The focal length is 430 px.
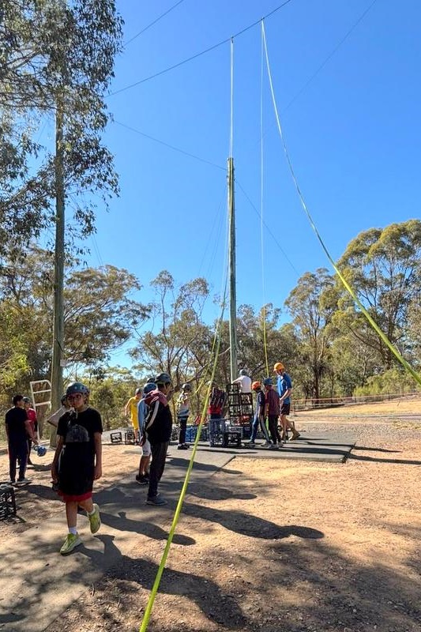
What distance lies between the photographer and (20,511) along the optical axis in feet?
17.2

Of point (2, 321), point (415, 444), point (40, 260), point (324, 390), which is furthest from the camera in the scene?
point (324, 390)

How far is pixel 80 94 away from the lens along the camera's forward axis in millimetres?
7781

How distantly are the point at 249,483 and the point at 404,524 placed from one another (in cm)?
227

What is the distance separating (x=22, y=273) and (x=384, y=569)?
18413mm

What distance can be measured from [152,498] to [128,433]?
6511 millimetres

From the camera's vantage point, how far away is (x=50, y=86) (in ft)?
24.3

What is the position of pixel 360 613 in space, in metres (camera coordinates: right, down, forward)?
(0.92, 1.82, 2.65)

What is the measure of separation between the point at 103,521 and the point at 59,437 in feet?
4.38

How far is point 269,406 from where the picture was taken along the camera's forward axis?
808 cm

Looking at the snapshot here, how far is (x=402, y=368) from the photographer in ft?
97.2

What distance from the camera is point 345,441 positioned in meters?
9.12

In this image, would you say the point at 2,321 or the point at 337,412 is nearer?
the point at 2,321

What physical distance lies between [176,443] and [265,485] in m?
4.59

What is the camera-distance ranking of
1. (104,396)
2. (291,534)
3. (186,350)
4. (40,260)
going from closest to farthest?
(291,534) → (40,260) → (186,350) → (104,396)

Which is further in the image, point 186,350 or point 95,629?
point 186,350

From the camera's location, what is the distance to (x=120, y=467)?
301 inches

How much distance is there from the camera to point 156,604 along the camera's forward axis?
2.86 metres

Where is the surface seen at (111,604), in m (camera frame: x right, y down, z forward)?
(-0.66, 1.92, 2.89)

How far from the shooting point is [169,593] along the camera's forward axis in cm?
297

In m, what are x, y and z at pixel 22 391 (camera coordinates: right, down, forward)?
(-9.92, 3.98, 22.88)

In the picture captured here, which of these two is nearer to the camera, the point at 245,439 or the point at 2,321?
the point at 245,439

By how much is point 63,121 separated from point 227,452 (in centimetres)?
710
